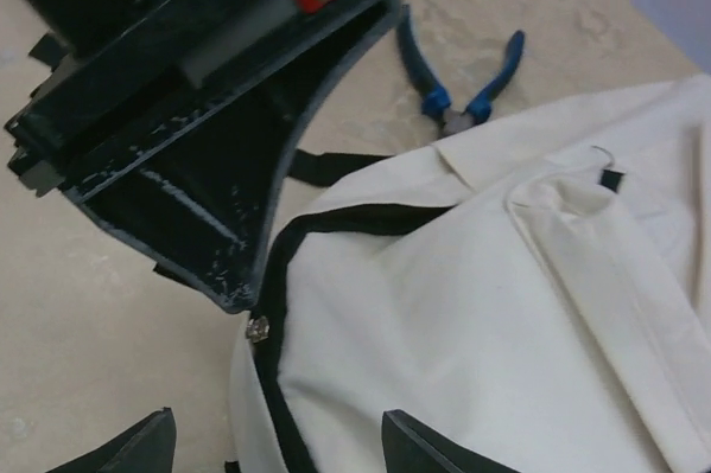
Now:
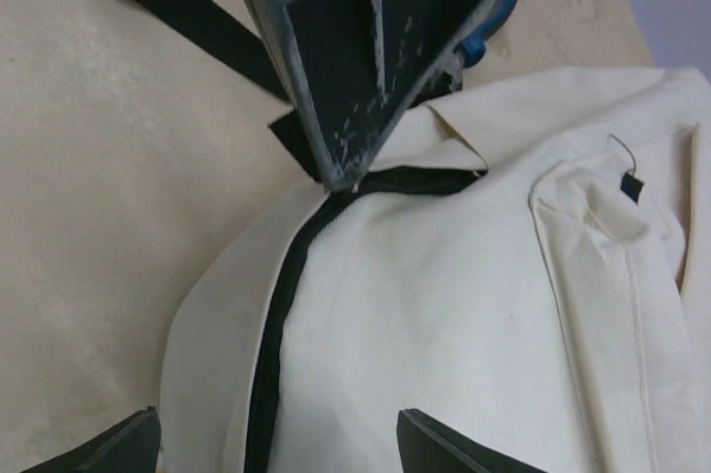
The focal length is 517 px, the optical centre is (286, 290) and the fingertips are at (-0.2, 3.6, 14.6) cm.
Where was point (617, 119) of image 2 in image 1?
[604, 130]
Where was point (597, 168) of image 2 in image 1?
[575, 172]
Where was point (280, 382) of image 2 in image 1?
[288, 402]
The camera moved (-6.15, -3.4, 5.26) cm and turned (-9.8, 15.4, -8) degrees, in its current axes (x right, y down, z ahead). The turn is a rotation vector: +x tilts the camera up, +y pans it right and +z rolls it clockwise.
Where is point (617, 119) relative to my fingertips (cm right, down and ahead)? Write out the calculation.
In image 1: (604, 130)
Lens distortion: small
Corrected for the turn = (604, 130) rotated by (9.8, -15.4, 8) degrees = (472, 89)
Disparity in x = 472 − 617 = -145 px
Pixels from centre = 472 − 286 = 186 px
Depth = (focal length × move right − pixels from centre × move ahead) ÷ disparity = (517 × (-6.15) − 186 × 5.26) ÷ (-145) = (-3179.55 − 978.36) ÷ (-145) = -4157.91 ÷ (-145) = 28.7 cm
Right of the camera ≈ 18.6 cm
Down from the camera ≈ -9.6 cm
From the fingertips = (right, down, depth) − fingertips = (18.6, -9.6, 28.7) − (-0.2, 3.6, 14.6) = (18.8, -13.2, 14.1) cm
Between the fingers? no
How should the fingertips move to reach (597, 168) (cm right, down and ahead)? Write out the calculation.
In image 1: (575, 172)
Lens distortion: small
Corrected for the turn = (575, 172) rotated by (9.8, -15.4, 8) degrees = (440, 123)
Disparity in x = 440 − 597 = -157 px
Pixels from centre = 440 − 286 = 154 px
Depth = (focal length × move right − pixels from centre × move ahead) ÷ disparity = (517 × (-6.15) − 154 × 5.26) ÷ (-157) = (-3179.55 − 810.04) ÷ (-157) = -3989.59 ÷ (-157) = 25.4 cm
Right of the camera ≈ 15.5 cm
Down from the camera ≈ -6.0 cm
From the fingertips = (right, down, depth) − fingertips = (15.5, -6.0, 25.4) − (-0.2, 3.6, 14.6) = (15.7, -9.6, 10.8) cm
Between the fingers? no
